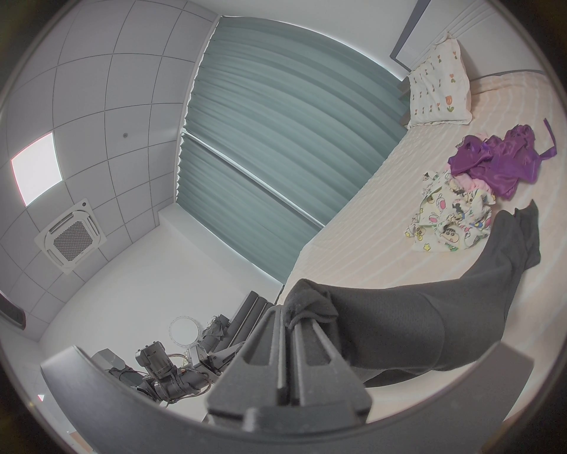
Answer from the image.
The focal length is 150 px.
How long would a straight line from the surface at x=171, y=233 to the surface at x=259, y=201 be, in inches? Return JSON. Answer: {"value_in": 82.5}
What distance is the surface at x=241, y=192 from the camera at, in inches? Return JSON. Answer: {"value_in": 84.2}
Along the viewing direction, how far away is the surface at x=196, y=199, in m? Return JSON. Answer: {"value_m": 2.566}
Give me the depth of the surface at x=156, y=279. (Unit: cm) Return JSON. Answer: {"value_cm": 213.1}
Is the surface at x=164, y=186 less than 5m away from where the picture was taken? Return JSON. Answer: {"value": true}
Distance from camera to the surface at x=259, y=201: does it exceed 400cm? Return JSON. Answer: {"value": false}
